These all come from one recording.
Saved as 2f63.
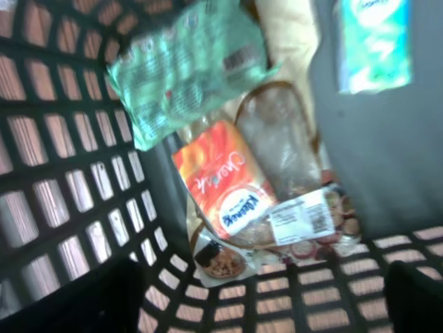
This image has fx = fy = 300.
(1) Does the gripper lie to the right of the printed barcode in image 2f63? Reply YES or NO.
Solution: YES
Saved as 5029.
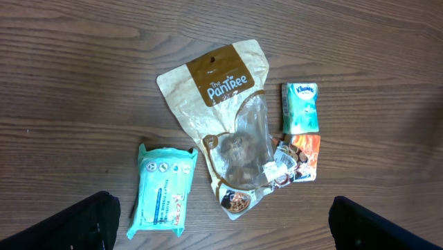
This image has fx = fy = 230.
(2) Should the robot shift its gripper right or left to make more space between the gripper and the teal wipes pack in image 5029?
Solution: right
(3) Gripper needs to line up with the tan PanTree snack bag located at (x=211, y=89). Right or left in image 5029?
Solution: left
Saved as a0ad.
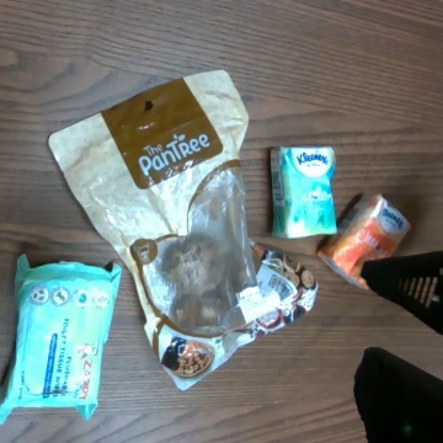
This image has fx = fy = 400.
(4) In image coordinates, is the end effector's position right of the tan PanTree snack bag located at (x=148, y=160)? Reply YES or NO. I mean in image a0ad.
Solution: YES
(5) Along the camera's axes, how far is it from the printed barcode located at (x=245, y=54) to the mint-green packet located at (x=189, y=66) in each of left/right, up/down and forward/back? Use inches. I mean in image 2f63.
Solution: left: 1.6 in, down: 0.2 in, forward: 0.4 in
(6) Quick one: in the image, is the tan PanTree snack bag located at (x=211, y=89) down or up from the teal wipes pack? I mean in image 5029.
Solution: up
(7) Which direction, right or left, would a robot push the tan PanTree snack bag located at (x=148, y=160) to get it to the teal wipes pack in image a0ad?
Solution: left
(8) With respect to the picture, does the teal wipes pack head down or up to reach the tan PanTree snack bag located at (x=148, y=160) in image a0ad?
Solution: up
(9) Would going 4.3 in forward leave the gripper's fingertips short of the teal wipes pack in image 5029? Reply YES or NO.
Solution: YES
